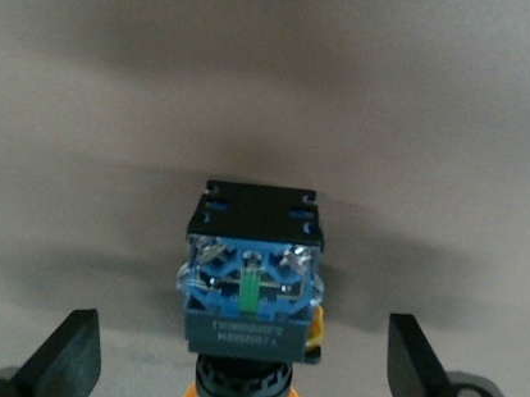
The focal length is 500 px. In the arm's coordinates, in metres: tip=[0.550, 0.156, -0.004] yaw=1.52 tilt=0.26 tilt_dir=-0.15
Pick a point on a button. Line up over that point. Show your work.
Button: pixel (250, 307)
Going straight down, the gripper lands at: (248, 324)
Offset right in the picture: about 0.003 m
Offset up in the picture: about 0.030 m
Picture right, in the arm's axes = (cos(yaw), sin(yaw)) = (cos(1.52), sin(1.52)) = (0.051, 0.999)
Picture up, in the arm's axes = (-sin(yaw), cos(yaw)) = (-0.999, 0.051)
Move = offset right * picture right + offset up * picture up = 0.003 * (0.051, 0.999) + 0.030 * (-0.999, 0.051) = (-0.030, 0.005) m
New position = tip + move = (0.550, 0.156) + (-0.030, 0.005) = (0.520, 0.161) m
Length of the move = sqrt((-0.030)^2 + 0.005^2) = 0.030 m
Lined up already (within 0.02 m)? 0.030 >= 0.02, so no
